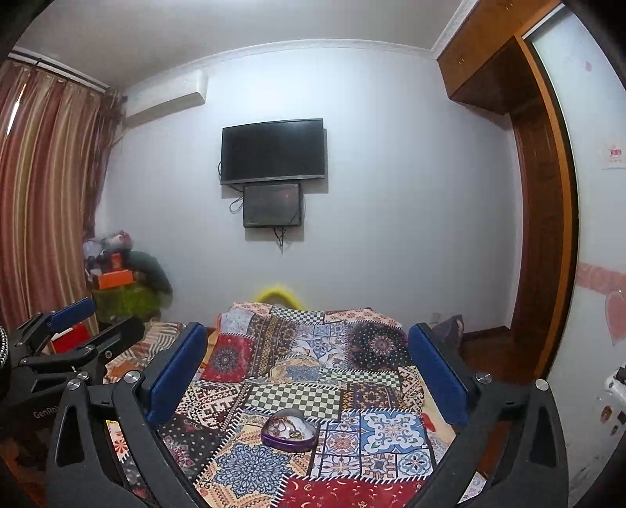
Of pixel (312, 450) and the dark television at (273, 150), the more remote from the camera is the dark television at (273, 150).
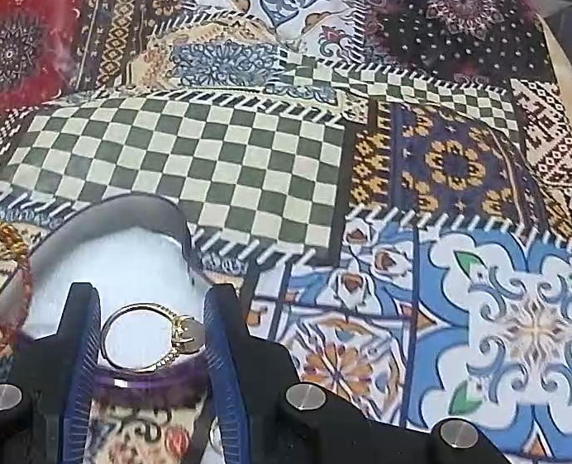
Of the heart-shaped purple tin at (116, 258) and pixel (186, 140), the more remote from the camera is pixel (186, 140).
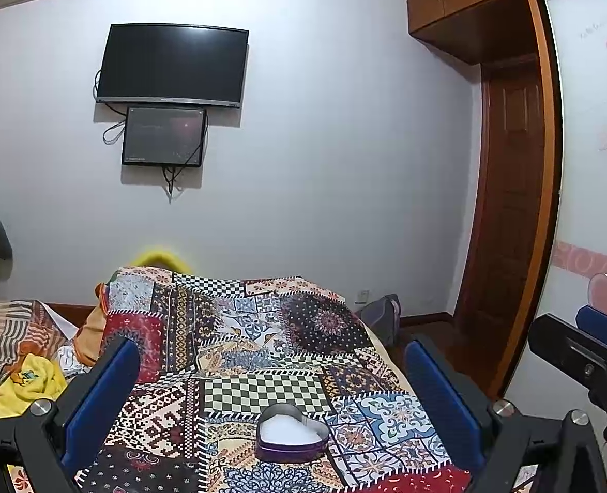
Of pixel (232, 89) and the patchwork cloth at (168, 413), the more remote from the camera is pixel (232, 89).
